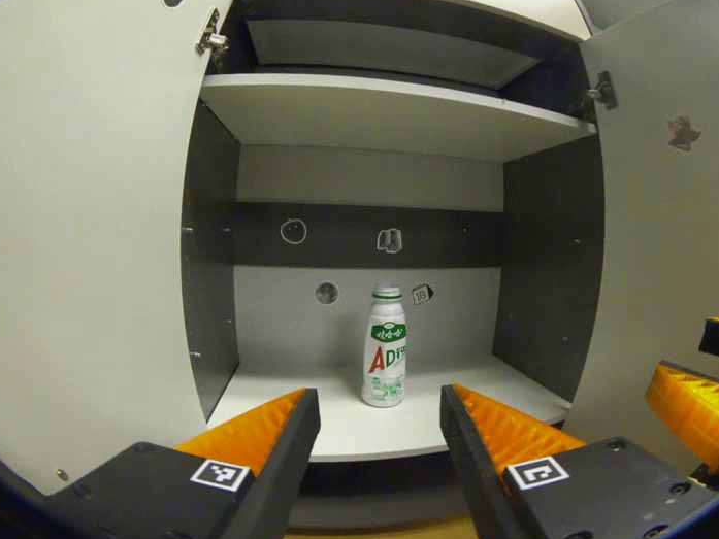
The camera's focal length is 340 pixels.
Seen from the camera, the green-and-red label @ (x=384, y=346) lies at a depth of 0.43 m.
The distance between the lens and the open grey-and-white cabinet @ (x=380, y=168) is 0.55 m.
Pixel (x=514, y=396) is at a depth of 0.44 m.
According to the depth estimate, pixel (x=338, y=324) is 0.58 m from the camera.
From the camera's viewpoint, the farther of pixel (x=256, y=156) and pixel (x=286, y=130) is pixel (x=256, y=156).
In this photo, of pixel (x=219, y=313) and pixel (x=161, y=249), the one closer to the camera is pixel (x=161, y=249).
